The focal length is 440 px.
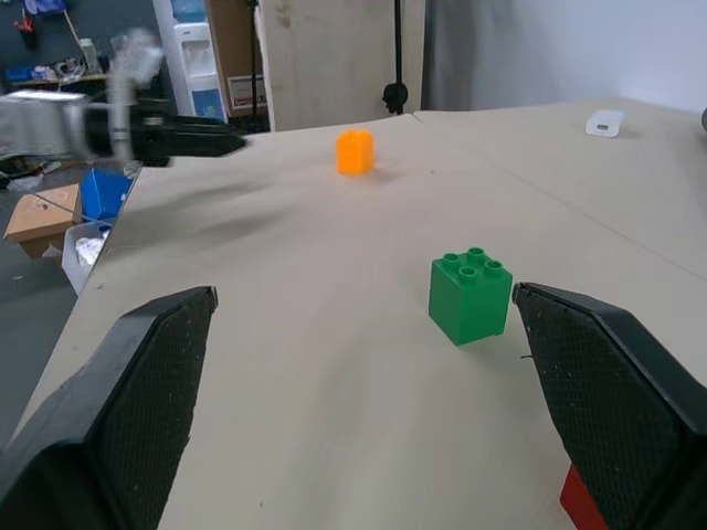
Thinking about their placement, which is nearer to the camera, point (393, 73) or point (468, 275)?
point (468, 275)

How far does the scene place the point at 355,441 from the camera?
0.622 feet

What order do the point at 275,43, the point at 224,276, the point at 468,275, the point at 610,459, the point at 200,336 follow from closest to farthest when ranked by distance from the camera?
the point at 610,459
the point at 200,336
the point at 468,275
the point at 224,276
the point at 275,43

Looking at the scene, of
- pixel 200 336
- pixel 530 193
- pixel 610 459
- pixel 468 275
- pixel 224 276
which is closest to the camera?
pixel 610 459

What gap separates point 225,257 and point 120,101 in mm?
160

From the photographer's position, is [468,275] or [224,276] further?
[224,276]

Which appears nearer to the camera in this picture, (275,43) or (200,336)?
(200,336)

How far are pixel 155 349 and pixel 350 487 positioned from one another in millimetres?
129

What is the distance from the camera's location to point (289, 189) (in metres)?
0.452

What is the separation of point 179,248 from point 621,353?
0.335 m

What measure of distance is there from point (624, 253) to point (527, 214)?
0.084 metres

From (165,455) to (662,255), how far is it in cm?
34.9

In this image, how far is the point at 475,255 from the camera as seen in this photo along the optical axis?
239mm

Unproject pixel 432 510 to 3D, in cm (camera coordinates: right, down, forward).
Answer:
(3.2, 9.3, 16.1)

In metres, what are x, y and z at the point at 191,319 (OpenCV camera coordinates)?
(-0.032, 0.012, 0.088)

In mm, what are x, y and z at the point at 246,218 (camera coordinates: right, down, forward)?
(-91, -40, 395)

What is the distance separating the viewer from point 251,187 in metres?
0.459

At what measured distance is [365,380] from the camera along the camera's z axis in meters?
0.220

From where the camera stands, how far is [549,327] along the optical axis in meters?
0.088

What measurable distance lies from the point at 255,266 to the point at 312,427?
0.153 m

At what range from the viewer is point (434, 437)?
0.189m

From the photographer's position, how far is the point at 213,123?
399mm

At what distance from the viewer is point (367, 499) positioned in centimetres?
16.6
